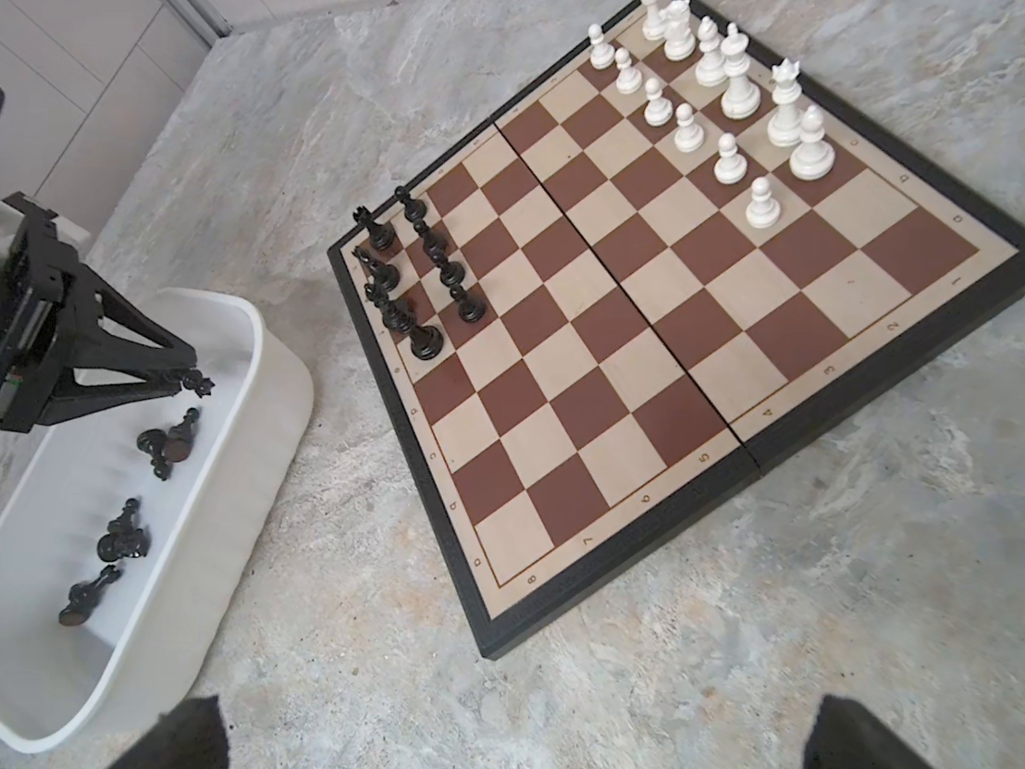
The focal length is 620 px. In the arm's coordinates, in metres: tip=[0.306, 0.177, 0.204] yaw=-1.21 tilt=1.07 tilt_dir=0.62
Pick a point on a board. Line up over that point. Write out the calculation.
Board: pixel (678, 339)
Spot straight below the gripper: (714, 765)
Offset right in the image ≈ 0.015 m (measured parallel to the ground, though from here the point appears left of the landing spot)
Offset up in the image ≈ 0.168 m
Image right, in the arm's axes = (cos(yaw), sin(yaw)) = (cos(-1.21), sin(-1.21)) = (0.353, -0.936)
Image up, in the arm's axes = (-sin(yaw), cos(yaw)) = (0.936, 0.353)
Move = offset right × image right + offset up × image up = 0.015 × (0.353, -0.936) + 0.168 × (0.936, 0.353) = (0.163, 0.045) m
Goal = tip + move = (0.306, 0.177) + (0.163, 0.045) = (0.469, 0.222) m
Distance to move = √(0.163² + 0.045²) = 0.169 m
Lined up already (within 0.02 m)? 0.169 ≥ 0.02, so no
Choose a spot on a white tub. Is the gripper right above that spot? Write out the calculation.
White tub: pixel (43, 677)
Spot straight below the gripper: (714, 765)
Offset right in the image ≈ -0.380 m
Offset up in the image ≈ 0.049 m
Image right, in the arm's axes = (cos(yaw), sin(yaw)) = (cos(-1.21), sin(-1.21)) = (0.353, -0.936)
Image up, in the arm's axes = (-sin(yaw), cos(yaw)) = (0.936, 0.353)
Move = offset right × image right + offset up × image up = -0.380 × (0.353, -0.936) + 0.049 × (0.936, 0.353) = (-0.088, 0.373) m
Goal = tip + move = (0.306, 0.177) + (-0.088, 0.373) = (0.218, 0.550) m
Distance to move = √((-0.088)² + 0.373²) = 0.383 m
Lined up (within 0.02 m)? 0.383 ≥ 0.02, so no
